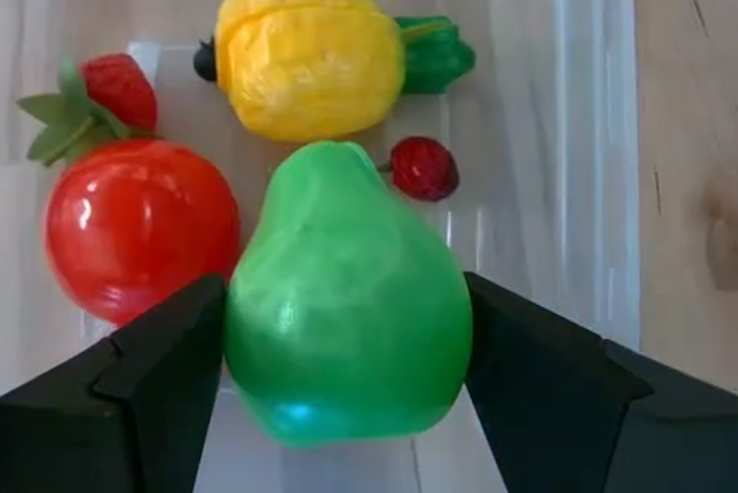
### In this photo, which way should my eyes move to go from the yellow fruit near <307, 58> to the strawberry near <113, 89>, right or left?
Left

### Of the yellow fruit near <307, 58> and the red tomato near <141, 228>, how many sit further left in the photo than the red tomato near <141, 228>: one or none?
None

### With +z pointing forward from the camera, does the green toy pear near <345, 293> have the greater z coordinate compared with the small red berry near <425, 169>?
No

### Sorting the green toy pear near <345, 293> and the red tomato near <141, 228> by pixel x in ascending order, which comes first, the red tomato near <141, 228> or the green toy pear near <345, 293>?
The red tomato

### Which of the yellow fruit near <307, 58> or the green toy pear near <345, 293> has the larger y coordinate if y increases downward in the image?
The green toy pear

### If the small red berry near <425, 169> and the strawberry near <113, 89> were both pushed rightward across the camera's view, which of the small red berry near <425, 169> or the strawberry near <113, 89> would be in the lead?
The small red berry

